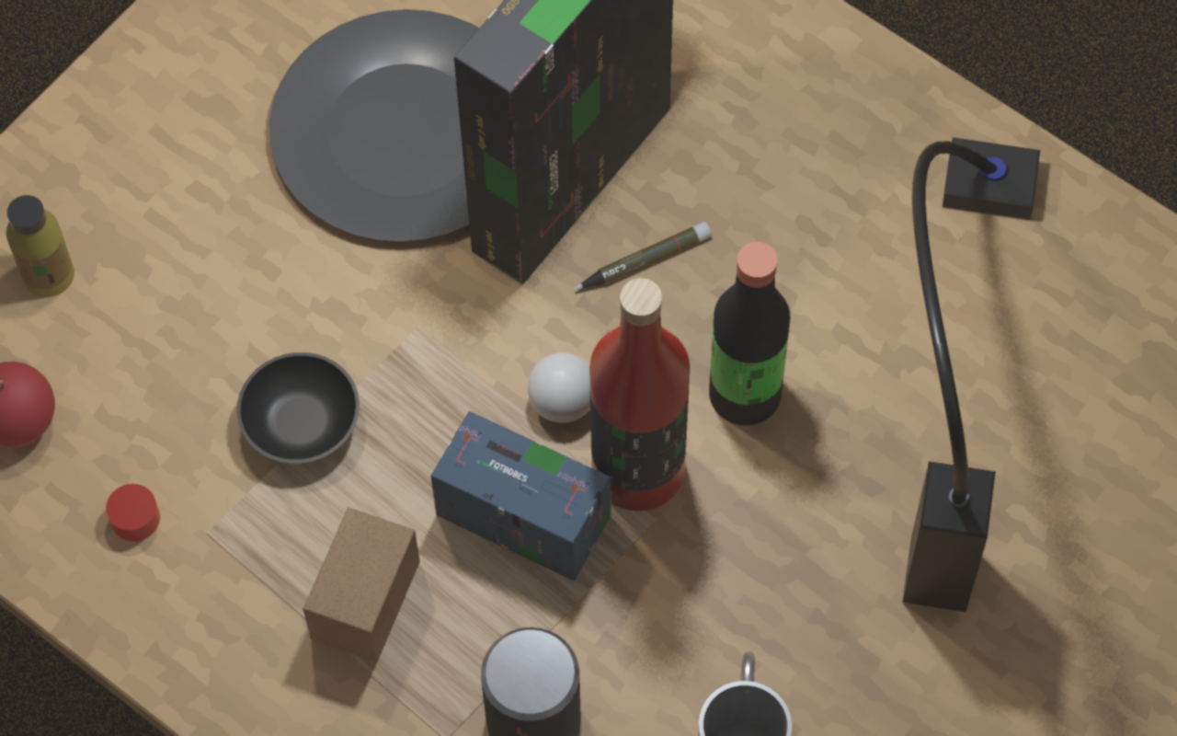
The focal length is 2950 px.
From the viewpoint of this photo, the surface at x=288, y=414 is 7.9 feet away.
Going straight from the cylinder at x=132, y=512 to the surface at x=963, y=166 covers 2.5 feet.
In camera coordinates, the surface at x=1082, y=638 has a depth of 7.6 feet.
Relative to the camera, the box at x=554, y=115 sits at a depth of 7.6 feet.
The actual distance between the box at x=554, y=115 and the surface at x=961, y=595 is close to 1.6 feet.
The camera sees the cylinder at x=132, y=512 at a depth of 7.7 feet.
The camera is separated from the surface at x=426, y=122 by 8.3 feet.
